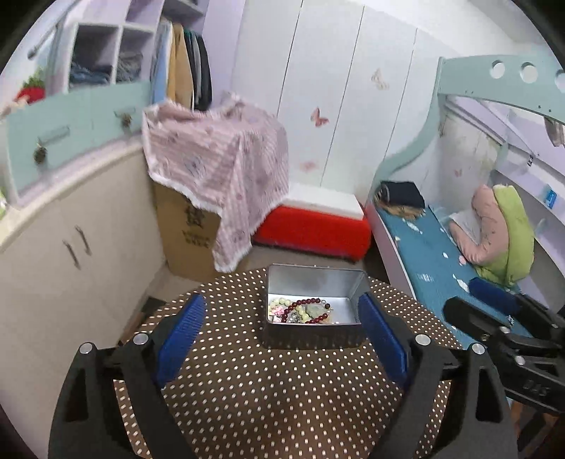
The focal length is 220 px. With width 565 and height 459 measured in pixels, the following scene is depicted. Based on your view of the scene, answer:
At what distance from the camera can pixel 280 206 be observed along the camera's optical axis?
133.1cm

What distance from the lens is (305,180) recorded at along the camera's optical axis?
61.56 inches

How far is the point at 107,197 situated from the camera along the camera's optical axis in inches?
23.63

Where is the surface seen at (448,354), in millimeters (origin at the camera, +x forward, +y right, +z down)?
(61, 68, 48)

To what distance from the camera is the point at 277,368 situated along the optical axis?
24.0 cm

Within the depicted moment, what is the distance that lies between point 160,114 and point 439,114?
5.678 ft

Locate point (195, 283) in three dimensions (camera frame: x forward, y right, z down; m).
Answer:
(1.181, -0.510, 0.271)

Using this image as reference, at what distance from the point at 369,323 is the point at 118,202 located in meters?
0.910

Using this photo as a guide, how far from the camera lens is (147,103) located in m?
0.740

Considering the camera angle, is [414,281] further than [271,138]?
No

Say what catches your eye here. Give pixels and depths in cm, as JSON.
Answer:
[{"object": "open metal tin", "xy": [313, 279], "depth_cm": 31.5}, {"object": "pink checked cloth", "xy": [215, 166], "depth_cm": 74.1}, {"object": "teal sheet", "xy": [431, 247], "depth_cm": 107.6}]

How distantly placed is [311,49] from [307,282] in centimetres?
145.5

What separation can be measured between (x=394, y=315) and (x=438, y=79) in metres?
1.648

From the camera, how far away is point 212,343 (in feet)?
0.829

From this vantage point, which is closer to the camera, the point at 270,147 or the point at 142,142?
the point at 142,142

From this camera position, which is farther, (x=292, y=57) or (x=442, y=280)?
(x=292, y=57)

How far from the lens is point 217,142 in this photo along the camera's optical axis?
71.7cm

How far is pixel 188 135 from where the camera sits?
2.353ft
